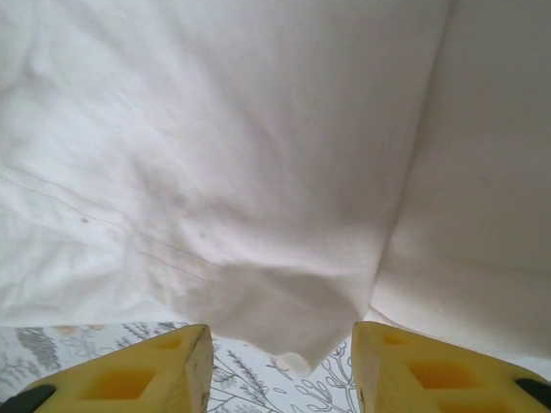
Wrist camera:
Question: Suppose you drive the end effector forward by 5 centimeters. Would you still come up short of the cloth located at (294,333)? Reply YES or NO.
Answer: NO

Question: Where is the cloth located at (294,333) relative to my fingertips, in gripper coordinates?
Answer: 0.5 centimeters right, 2.4 centimeters down, 2.6 centimeters forward

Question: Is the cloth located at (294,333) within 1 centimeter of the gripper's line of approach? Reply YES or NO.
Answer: NO

